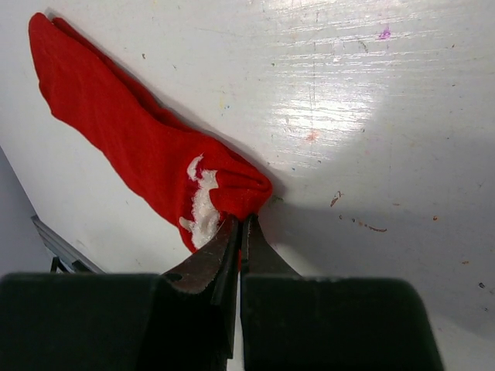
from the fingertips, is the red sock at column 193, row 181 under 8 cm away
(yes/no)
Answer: yes
